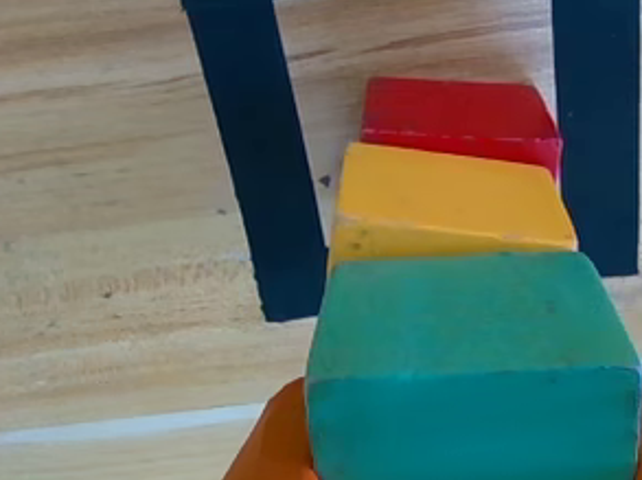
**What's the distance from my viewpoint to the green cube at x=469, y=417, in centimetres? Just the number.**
10.6

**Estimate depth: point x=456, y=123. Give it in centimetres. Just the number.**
17.9

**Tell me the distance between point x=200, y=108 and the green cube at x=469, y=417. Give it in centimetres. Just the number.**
13.2

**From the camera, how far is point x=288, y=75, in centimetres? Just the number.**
21.2

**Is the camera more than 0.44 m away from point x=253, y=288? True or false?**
false

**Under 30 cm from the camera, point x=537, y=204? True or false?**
true

